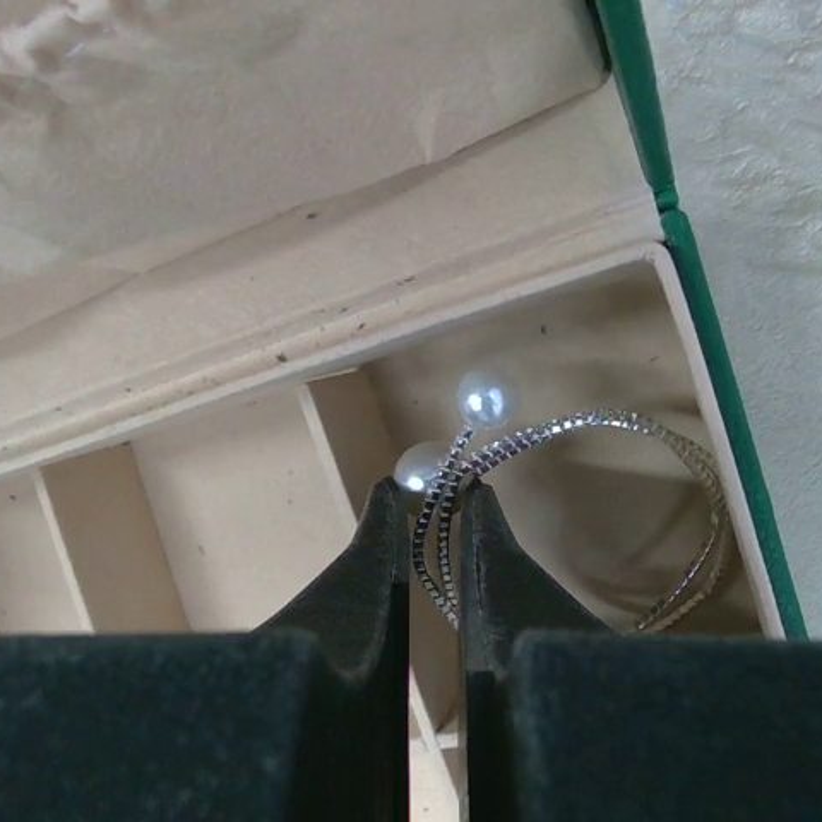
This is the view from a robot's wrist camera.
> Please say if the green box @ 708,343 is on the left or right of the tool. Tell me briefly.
Right!
